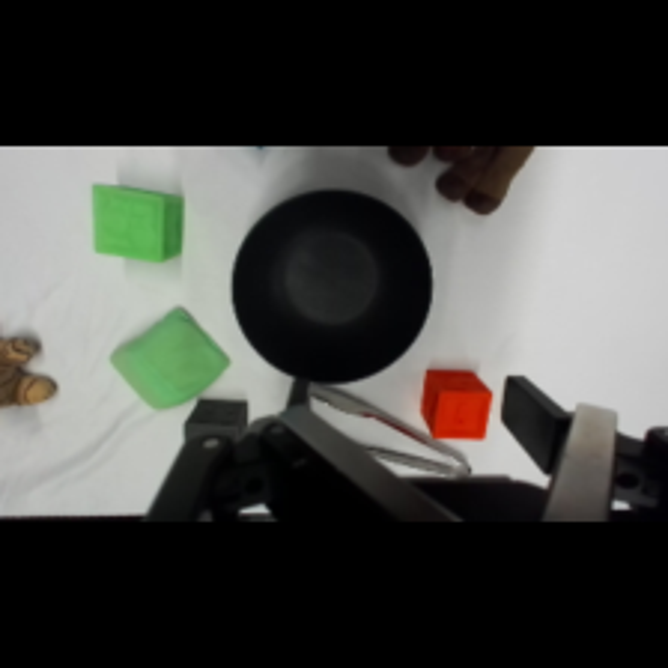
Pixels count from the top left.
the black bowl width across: 18 cm
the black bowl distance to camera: 37 cm
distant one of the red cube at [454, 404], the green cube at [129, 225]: the red cube
